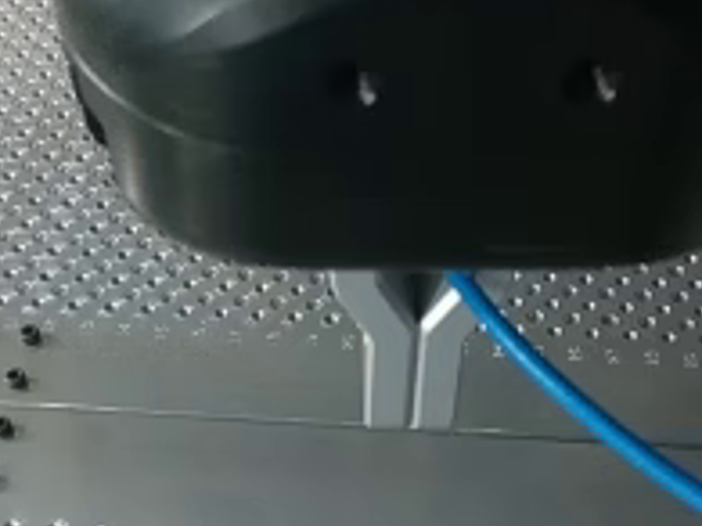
**Question:** Please compare the spot at (x=73, y=117) and the spot at (x=109, y=441) and say which is nearer to the camera.
**Answer:** The spot at (x=109, y=441).

**Question:** How far away does the spot at (x=599, y=293) sit from the point where this was shot?
**Answer:** 608 mm.

**Question:** Please tell me the depth of the spot at (x=45, y=99) as seen from the camera.
**Answer:** 715 mm.

**Question:** Is the spot at (x=286, y=376) out past 1000 mm from the camera? True or false?
**Answer:** False.

**Question:** Is the spot at (x=73, y=470) less than 300 mm from the camera? True or false?
**Answer:** False.

**Question:** If I'm looking through this camera, how far away is the spot at (x=160, y=405)?
**Answer:** 543 mm.

